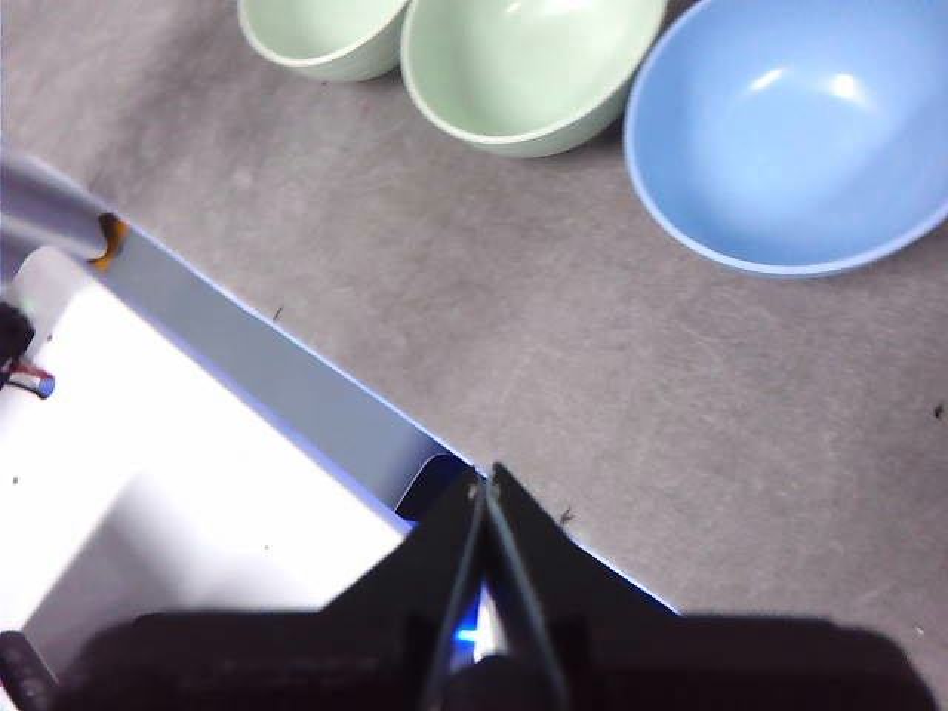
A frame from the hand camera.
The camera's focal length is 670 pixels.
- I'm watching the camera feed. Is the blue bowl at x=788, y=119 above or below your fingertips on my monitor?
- above
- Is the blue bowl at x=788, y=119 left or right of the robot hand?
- right
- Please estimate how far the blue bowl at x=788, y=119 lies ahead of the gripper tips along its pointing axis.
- around 8.8 inches
